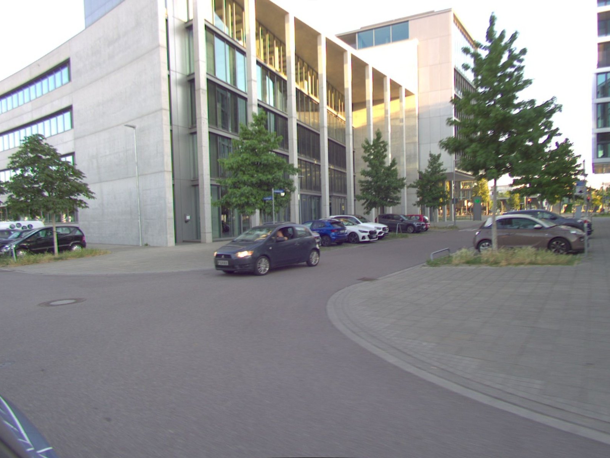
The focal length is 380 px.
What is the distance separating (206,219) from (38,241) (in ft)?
28.4

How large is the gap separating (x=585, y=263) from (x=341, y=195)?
3672 centimetres

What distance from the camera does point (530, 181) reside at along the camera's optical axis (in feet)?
70.0

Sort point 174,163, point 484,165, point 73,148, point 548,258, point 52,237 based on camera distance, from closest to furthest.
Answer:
point 548,258, point 484,165, point 52,237, point 174,163, point 73,148

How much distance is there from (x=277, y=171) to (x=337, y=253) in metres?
4.73

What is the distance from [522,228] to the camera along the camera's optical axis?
1329cm

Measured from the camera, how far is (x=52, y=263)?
55.9ft

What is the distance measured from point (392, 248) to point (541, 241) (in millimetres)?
7309

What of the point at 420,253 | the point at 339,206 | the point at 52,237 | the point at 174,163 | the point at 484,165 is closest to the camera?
the point at 484,165

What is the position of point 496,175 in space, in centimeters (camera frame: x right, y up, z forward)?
(559, 151, 1091)

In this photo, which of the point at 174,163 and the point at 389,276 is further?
the point at 174,163

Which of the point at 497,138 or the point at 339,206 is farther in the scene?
the point at 339,206

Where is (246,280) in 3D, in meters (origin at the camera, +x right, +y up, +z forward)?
(-1.58, -1.35, 10.29)

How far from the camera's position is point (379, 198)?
2845 cm

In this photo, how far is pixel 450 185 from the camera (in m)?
65.0

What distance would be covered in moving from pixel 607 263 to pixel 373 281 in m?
6.05

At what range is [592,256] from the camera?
1123 cm

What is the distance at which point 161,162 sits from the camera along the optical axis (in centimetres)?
2215

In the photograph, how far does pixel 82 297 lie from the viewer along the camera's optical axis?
8.28 meters

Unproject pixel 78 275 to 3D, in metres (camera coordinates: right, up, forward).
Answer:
(-7.55, -1.52, 12.92)

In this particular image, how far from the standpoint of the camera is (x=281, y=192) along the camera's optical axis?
1773 cm

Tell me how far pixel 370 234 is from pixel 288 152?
1188cm

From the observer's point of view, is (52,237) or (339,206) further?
(339,206)
